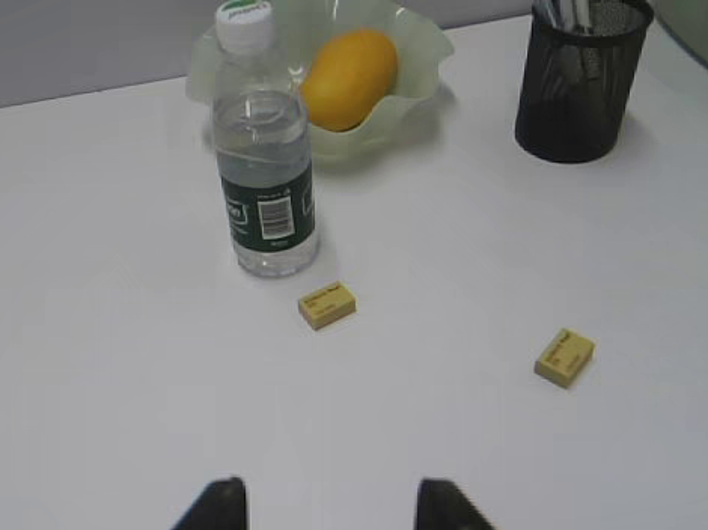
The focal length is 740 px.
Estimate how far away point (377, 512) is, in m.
0.381
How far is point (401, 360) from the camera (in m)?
0.448
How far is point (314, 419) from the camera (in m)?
0.422
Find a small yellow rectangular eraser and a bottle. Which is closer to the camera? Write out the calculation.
Small yellow rectangular eraser: pixel (327, 304), depth ~ 46.7 cm
Bottle: pixel (259, 116), depth ~ 42.3 cm
Comparison: 42.3 < 46.7
Closer: bottle
